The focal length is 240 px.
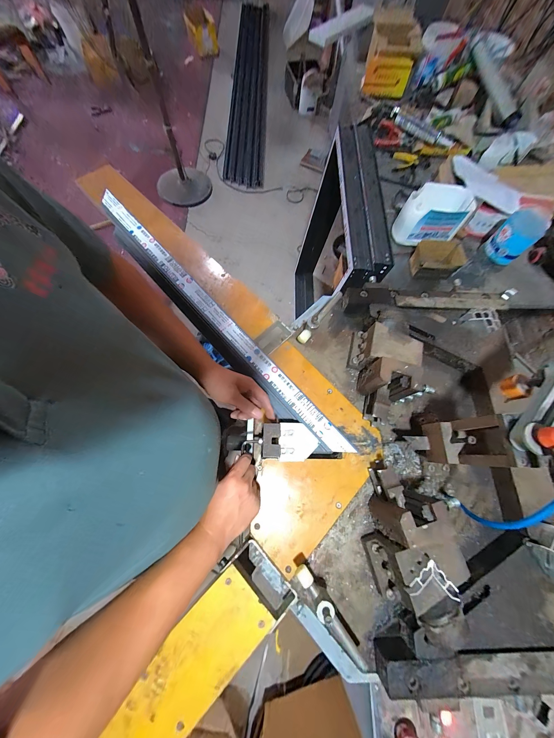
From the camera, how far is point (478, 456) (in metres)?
0.376

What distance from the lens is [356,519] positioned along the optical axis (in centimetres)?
47.9

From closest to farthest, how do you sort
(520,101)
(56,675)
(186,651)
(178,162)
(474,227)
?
(56,675), (186,651), (474,227), (520,101), (178,162)

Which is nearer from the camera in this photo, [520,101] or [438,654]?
[438,654]

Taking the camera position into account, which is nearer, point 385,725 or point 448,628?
point 448,628

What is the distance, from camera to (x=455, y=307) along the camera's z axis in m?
0.586

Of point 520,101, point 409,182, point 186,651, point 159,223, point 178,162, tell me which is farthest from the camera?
point 178,162

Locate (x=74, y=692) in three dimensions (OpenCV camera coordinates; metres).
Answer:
(-0.180, 0.288, 0.216)

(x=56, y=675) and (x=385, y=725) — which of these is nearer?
(x=56, y=675)

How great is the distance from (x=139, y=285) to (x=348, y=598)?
0.655 meters

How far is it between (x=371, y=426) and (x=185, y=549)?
1.335 feet

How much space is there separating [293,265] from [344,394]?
154.3 cm

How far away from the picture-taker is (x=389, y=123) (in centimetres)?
112.9

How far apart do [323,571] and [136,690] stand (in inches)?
13.51

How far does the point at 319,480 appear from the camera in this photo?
0.497 metres

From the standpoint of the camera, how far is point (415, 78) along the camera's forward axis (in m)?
1.269

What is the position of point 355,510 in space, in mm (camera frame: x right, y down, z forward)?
(157, 282, 482)

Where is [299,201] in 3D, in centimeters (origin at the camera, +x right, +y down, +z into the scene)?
(19.7, -147.0, 212.5)

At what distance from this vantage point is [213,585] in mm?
432

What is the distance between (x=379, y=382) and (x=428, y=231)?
69.7cm

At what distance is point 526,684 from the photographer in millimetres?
365

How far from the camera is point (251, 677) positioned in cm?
106.9

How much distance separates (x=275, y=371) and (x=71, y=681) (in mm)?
435
